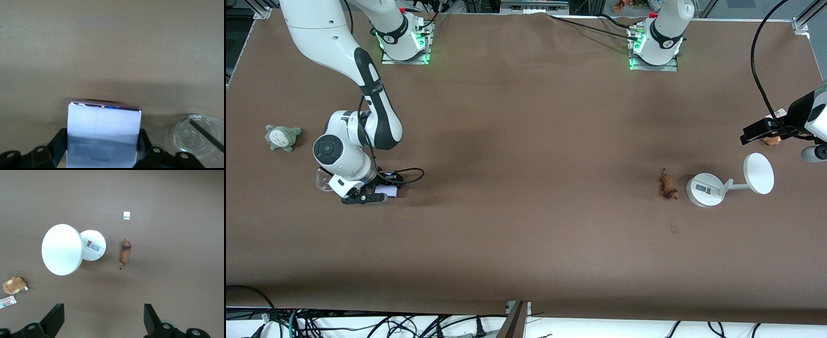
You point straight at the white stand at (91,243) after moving 7.1 centimetres left and 7.6 centimetres up.
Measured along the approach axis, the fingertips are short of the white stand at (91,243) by 36.0 centimetres.
